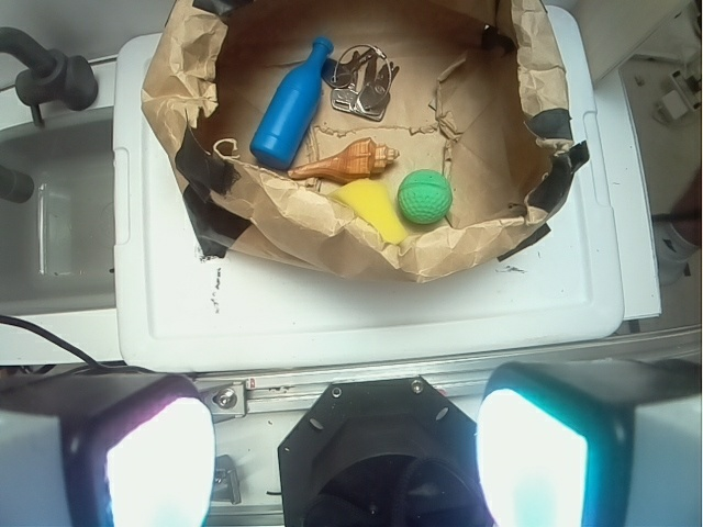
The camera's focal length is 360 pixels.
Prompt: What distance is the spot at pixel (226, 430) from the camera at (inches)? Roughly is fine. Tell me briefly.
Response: Its depth is about 11 inches.

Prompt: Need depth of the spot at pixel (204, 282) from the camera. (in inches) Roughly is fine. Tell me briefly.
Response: 11 inches, roughly.

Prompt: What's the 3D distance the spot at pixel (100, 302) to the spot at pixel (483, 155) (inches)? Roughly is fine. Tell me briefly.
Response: Roughly 14 inches in a straight line.

